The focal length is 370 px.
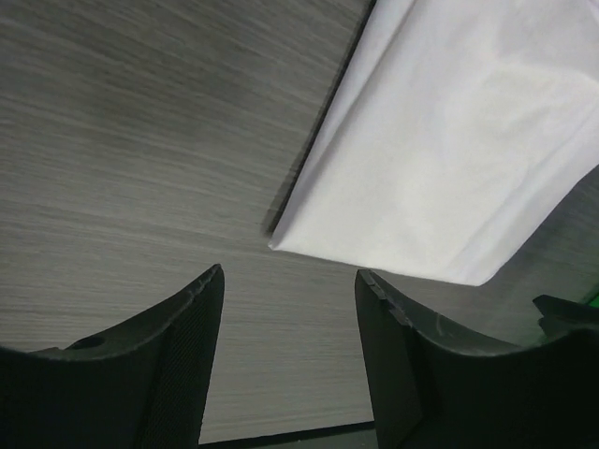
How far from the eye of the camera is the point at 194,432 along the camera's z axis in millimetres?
103

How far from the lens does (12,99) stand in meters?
0.149

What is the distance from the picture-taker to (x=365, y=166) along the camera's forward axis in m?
0.229

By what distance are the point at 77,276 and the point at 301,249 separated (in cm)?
13.1

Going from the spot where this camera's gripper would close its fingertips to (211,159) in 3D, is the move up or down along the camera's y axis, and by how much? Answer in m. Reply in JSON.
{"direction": "up", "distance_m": 0.054}

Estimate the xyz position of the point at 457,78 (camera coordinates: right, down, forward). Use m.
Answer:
(0.093, -0.089, 0.217)

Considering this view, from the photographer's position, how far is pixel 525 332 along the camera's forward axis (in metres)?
0.499

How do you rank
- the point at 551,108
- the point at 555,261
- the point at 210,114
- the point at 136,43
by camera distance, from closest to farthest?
1. the point at 136,43
2. the point at 210,114
3. the point at 551,108
4. the point at 555,261

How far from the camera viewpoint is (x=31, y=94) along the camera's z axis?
0.493ft

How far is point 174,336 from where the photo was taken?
0.277 ft

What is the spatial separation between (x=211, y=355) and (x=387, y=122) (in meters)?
0.163

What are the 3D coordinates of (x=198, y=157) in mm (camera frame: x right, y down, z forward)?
(-53, -36, 192)

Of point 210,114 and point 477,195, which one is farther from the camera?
point 477,195

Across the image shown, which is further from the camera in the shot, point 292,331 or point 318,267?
point 292,331

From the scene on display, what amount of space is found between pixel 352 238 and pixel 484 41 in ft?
0.474

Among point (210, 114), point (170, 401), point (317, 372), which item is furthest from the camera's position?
point (317, 372)

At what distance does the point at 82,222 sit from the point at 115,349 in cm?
14.7

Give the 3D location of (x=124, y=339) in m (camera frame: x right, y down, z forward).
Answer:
(-0.036, 0.023, 0.074)

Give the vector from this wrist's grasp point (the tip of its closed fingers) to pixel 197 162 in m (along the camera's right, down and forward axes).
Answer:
(-0.051, -0.052, 0.044)

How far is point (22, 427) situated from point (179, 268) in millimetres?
189

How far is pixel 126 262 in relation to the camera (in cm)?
21.0

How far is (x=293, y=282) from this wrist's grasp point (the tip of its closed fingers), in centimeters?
12.4

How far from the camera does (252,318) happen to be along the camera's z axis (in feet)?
0.904

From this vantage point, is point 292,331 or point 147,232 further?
point 292,331

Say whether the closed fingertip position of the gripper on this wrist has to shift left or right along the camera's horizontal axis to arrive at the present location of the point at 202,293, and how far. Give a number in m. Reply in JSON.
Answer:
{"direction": "left", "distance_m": 0.026}

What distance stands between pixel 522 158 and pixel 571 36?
0.078 metres

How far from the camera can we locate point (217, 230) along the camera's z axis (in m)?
0.221
